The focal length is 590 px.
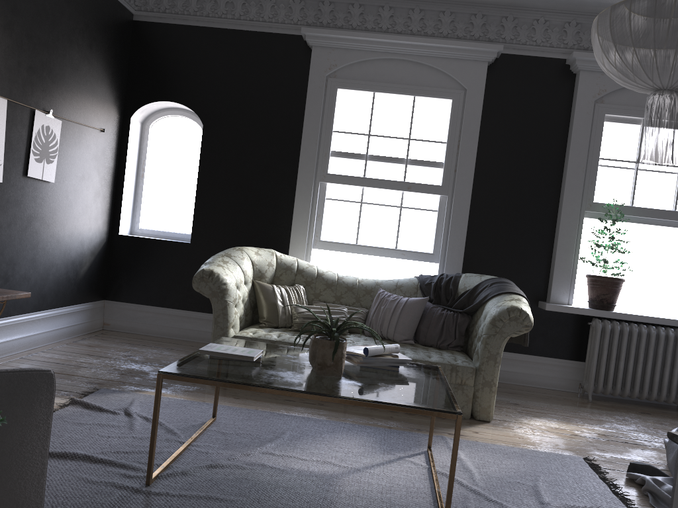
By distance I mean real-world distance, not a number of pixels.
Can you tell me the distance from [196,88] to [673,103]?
16.2ft

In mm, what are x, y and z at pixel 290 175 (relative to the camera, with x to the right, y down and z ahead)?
(-531, -985, 6411)

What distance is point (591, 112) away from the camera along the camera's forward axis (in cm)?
599

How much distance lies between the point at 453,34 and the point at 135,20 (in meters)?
3.49

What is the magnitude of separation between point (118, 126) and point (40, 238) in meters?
1.78

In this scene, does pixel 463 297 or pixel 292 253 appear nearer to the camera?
pixel 463 297

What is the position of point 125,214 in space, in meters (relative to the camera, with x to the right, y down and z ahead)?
(-2.43, -0.58, 6.69)

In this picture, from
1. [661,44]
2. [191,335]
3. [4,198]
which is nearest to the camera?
[661,44]

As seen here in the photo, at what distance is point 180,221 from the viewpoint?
688cm

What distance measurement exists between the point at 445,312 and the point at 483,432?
1.23 m

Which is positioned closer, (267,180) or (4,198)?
(4,198)

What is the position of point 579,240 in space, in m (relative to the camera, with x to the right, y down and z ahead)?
(2.49, -0.26, 6.07)

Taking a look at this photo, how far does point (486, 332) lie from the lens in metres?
4.67

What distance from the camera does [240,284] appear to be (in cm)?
512

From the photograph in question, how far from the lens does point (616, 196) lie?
6.05m

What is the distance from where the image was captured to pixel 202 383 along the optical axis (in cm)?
279

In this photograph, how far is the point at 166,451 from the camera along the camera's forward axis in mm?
3265

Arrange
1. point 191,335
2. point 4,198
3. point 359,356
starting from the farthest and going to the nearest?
1. point 191,335
2. point 4,198
3. point 359,356

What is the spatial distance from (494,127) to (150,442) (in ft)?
15.9

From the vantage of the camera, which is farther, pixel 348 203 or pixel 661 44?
pixel 348 203

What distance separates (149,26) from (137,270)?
2.70 meters

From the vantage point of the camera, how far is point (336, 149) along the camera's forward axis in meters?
6.28

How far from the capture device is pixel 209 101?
6.46 metres
